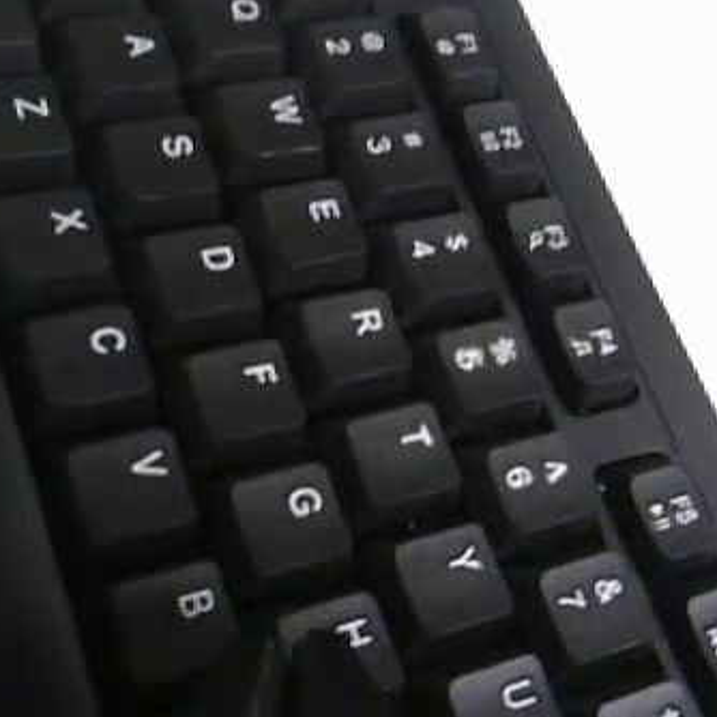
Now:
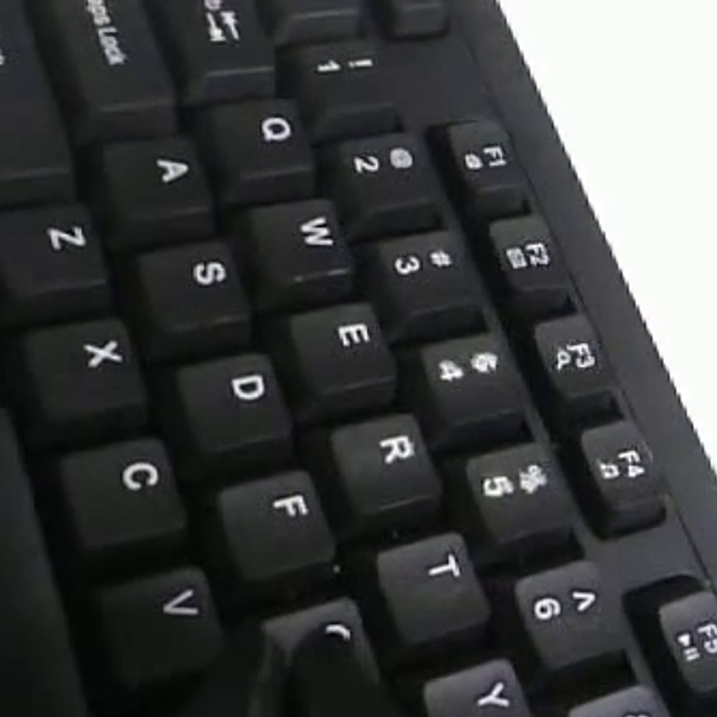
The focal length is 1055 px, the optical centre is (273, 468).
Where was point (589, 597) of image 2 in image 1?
[560, 468]
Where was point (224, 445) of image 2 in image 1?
[192, 313]
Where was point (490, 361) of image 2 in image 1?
[462, 240]
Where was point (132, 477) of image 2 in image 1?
[99, 341]
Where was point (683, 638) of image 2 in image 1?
[655, 508]
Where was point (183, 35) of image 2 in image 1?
out of view
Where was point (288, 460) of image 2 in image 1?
[258, 330]
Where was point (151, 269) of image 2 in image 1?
[117, 141]
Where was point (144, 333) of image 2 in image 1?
[111, 203]
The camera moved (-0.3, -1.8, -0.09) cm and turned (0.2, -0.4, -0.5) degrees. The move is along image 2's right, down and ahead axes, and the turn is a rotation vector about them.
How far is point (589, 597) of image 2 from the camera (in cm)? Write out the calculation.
Match in image 1: (560, 468)
Lens distortion: small
Without the rotation = (560, 468) rotated by (-0.2, 0.4, 0.5) degrees = (568, 474)
Parallax in y = 474 - 597 = -123 px
Pixels from centre = 474 - 468 = 6 px
Depth = (focal length * move down - pixels from centre * move ahead) / parallax = (1055 * (-1.8) - 6 * (-0.09)) / (-123) = (-1899 - (-0.54)) / (-123) = -1898.46 / (-123) = 15.4 cm
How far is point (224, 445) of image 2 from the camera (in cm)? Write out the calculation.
Match in image 1: (192, 313)
Lens distortion: small
Without the rotation = (192, 313) rotated by (-0.2, 0.4, 0.5) degrees = (201, 316)
Parallax in y = 316 - 445 = -129 px
Pixels from centre = 316 - 468 = -152 px
Depth = (focal length * move down - pixels from centre * move ahead) / parallax = (1055 * (-1.8) - (-152) * (-0.09)) / (-129) = (-1899 - 13.68) / (-129) = -1912.68 / (-129) = 14.8 cm
